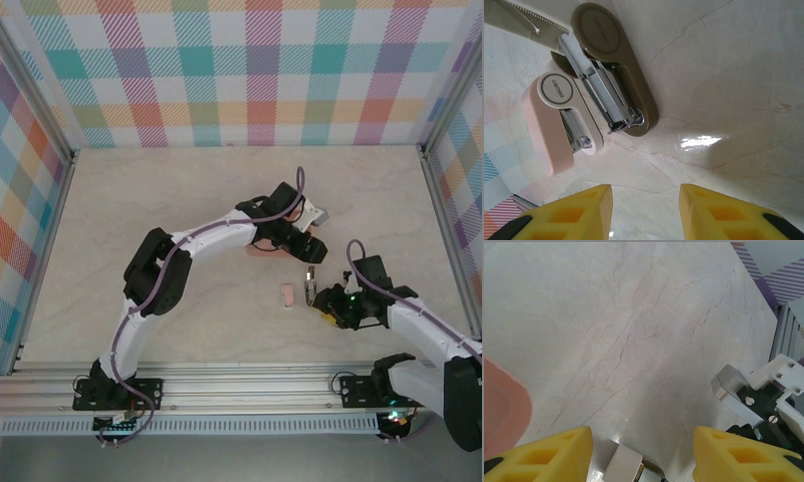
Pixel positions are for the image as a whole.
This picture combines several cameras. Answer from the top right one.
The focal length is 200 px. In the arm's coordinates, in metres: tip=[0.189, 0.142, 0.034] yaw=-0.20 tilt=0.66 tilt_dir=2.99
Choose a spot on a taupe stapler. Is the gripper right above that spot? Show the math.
Taupe stapler: at (609, 74)
Going straight down, the gripper lands at: (673, 164)
Offset right in the picture ≈ -0.027 m
Offset up in the picture ≈ 0.052 m
Picture right, in the arm's axes = (cos(yaw), sin(yaw)) = (cos(-0.20), sin(-0.20)) = (0.980, -0.199)
Picture up, in the arm's axes = (-sin(yaw), cos(yaw)) = (0.199, 0.980)
Move = offset right * picture right + offset up * picture up = -0.027 * (0.980, -0.199) + 0.052 * (0.199, 0.980) = (-0.016, 0.056) m
Goal = tip + move = (0.189, 0.142) + (-0.016, 0.056) = (0.173, 0.198) m
Length of the move = sqrt((-0.016)^2 + 0.056^2) = 0.058 m
Lined up (within 0.02 m)? 0.058 >= 0.02, so no
